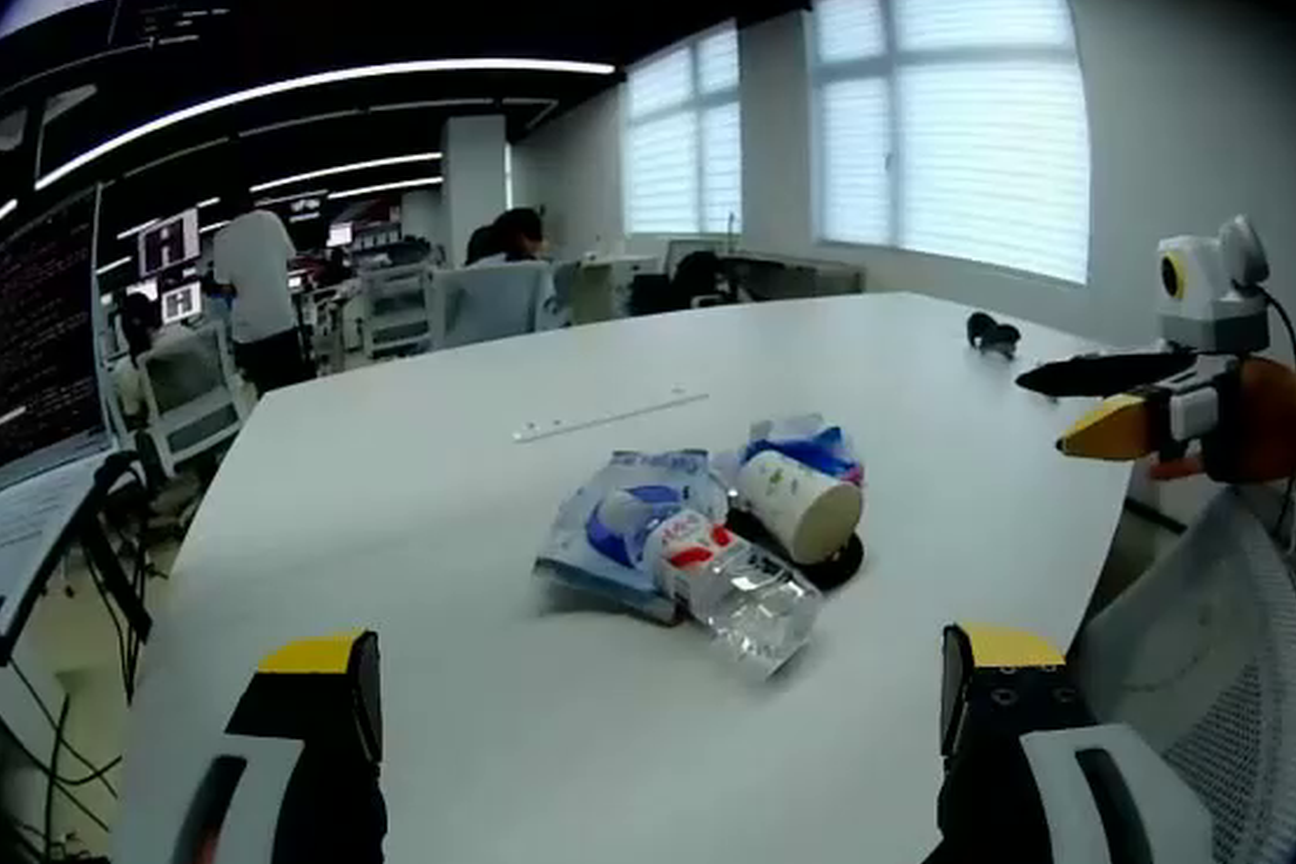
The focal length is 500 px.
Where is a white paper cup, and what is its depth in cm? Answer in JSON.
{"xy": [813, 510], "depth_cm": 32.4}
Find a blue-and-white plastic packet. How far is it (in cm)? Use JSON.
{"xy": [604, 522], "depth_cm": 38.7}
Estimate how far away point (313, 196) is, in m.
2.51
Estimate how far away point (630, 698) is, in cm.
26.0
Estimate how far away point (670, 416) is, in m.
0.66
